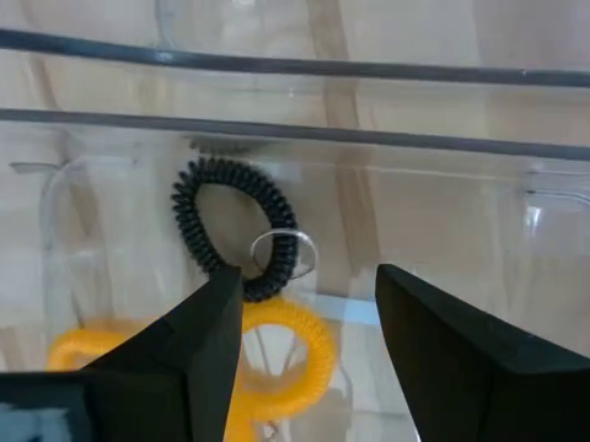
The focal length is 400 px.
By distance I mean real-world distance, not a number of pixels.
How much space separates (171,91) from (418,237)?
0.361 feet

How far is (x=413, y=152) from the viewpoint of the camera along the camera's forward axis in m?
0.15

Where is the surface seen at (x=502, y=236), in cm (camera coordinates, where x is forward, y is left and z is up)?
(15.1, -7.7, -0.6)

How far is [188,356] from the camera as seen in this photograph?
60mm

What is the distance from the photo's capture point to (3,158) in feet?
0.53

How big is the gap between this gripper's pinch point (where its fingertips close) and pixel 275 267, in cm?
4.6

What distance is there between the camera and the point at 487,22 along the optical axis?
0.14m

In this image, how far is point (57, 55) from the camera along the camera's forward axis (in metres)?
0.15

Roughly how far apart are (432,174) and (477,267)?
3.9 cm

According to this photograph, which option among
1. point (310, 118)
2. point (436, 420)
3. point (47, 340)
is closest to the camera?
point (436, 420)

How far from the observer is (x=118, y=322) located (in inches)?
6.68

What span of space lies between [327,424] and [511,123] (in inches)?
5.48

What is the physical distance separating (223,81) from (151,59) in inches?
1.15

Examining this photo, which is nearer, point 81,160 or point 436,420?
point 436,420

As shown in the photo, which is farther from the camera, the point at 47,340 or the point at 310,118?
the point at 47,340

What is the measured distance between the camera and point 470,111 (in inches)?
5.70

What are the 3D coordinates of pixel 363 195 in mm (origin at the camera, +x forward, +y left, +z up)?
(153, -26, 10)

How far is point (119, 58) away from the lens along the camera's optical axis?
0.15 m

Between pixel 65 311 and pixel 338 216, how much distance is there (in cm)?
12.6

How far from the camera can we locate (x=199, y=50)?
0.15 m

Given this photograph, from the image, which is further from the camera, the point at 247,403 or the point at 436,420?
the point at 247,403

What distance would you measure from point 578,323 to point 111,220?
0.617 ft

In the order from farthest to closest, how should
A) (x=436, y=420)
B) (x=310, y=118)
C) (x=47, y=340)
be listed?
(x=47, y=340)
(x=310, y=118)
(x=436, y=420)

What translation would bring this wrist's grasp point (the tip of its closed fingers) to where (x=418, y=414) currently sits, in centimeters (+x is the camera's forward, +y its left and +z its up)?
(-2.5, -2.0, -2.3)

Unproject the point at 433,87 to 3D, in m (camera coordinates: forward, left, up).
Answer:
(0.145, -0.049, 0.048)

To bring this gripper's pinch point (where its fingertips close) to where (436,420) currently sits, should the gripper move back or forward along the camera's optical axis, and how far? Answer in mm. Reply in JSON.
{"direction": "back", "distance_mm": 32}

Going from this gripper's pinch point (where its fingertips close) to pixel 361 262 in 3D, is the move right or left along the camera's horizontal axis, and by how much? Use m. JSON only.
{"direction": "right", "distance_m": 0.020}
